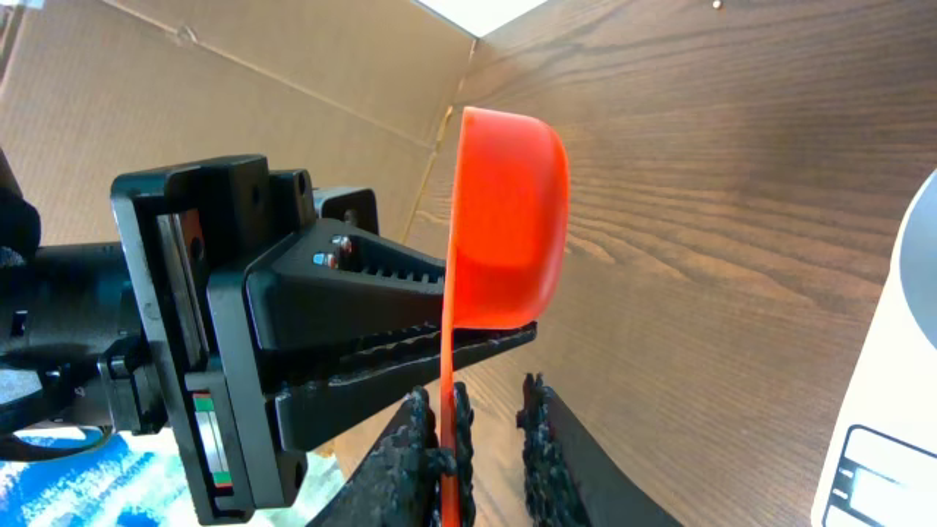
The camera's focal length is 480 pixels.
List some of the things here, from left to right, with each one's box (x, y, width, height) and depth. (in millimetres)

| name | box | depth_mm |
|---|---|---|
| cardboard box | [0, 0, 473, 244] | 795 |
| white kitchen scale | [811, 173, 126, 354] | 210 |

